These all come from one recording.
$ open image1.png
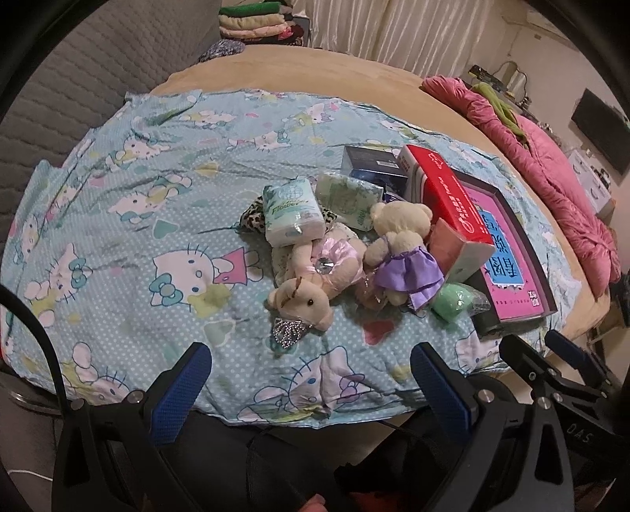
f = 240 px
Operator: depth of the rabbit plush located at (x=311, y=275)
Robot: about 0.209 m
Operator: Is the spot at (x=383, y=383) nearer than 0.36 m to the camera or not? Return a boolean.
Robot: true
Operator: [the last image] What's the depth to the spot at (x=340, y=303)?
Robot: about 0.234 m
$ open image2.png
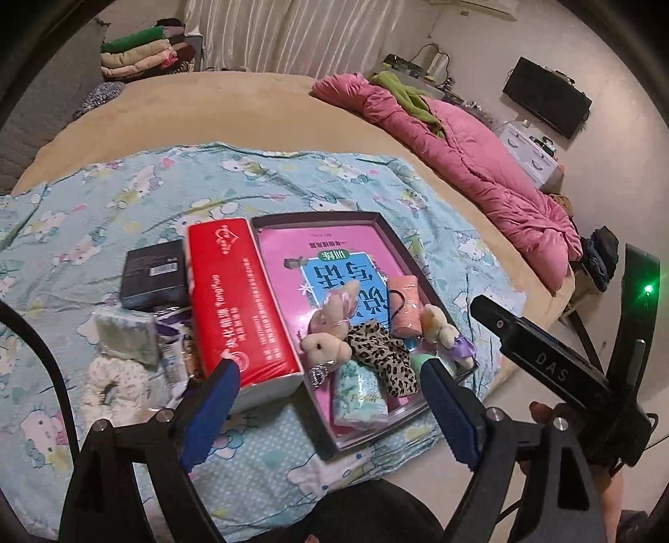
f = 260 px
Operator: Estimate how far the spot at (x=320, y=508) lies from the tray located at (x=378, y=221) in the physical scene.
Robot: about 0.434 m
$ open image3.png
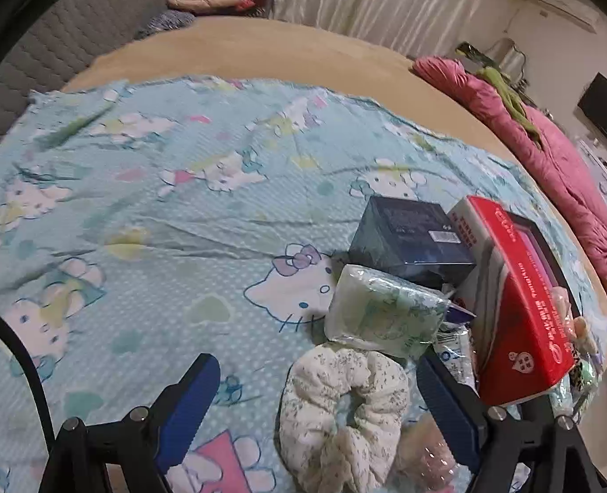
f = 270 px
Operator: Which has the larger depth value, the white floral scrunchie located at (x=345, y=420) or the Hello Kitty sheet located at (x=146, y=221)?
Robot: the Hello Kitty sheet
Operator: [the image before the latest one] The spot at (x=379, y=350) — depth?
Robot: about 0.254 m
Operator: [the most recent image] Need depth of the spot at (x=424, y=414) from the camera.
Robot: about 0.160 m
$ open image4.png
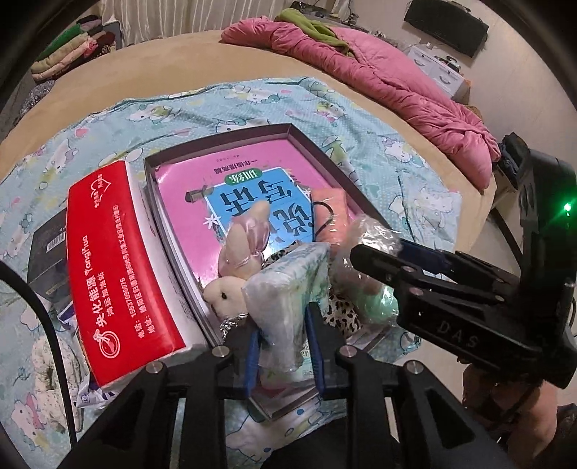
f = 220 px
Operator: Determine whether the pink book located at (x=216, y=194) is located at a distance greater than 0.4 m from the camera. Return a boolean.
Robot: false
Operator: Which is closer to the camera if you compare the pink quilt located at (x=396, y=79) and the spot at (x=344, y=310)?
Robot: the spot at (x=344, y=310)
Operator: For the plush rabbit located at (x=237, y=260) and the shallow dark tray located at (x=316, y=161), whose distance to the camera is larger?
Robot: the shallow dark tray
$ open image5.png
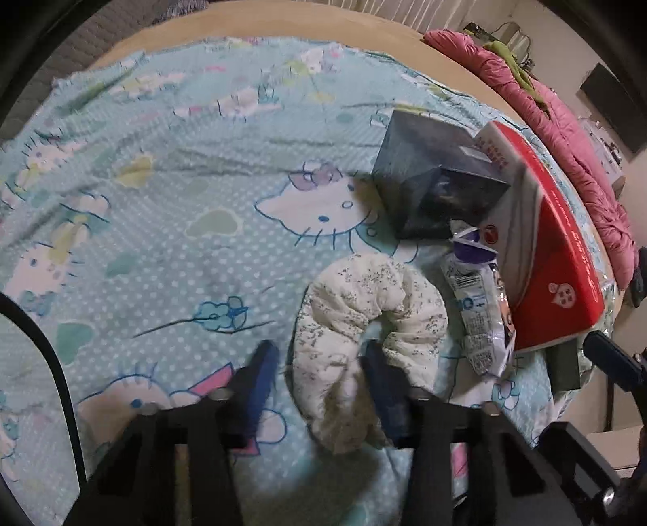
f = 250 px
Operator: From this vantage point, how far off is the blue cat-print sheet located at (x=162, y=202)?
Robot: about 0.136 m
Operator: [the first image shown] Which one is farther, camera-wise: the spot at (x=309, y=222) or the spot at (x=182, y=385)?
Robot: the spot at (x=309, y=222)
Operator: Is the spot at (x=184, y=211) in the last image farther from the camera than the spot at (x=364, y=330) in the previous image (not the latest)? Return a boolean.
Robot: false
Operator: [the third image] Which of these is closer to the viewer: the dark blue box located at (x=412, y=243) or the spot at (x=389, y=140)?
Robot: the dark blue box located at (x=412, y=243)
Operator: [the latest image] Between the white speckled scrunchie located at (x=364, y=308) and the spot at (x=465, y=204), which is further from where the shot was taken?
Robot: the spot at (x=465, y=204)
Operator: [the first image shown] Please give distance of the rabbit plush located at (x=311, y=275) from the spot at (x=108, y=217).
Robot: about 0.279 m
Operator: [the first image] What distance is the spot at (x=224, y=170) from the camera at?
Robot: about 0.315 m
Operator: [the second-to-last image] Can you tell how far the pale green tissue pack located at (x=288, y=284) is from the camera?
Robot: about 0.092 m
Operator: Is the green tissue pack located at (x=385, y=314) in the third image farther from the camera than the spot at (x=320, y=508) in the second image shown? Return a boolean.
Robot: false
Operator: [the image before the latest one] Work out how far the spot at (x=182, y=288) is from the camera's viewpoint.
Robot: about 0.168 m
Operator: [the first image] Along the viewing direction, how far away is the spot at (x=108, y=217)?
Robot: about 0.228 m
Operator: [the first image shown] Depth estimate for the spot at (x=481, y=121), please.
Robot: about 0.724 m
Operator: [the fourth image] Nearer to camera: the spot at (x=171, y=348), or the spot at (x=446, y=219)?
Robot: the spot at (x=171, y=348)
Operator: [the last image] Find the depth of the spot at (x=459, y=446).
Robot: about 0.117 m
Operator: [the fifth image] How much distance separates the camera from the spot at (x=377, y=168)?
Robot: about 0.187 m
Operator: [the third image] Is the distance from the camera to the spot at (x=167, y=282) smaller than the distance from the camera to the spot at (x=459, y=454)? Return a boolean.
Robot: false
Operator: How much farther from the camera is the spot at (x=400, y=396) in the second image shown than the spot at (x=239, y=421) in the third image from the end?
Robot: 0.103 m
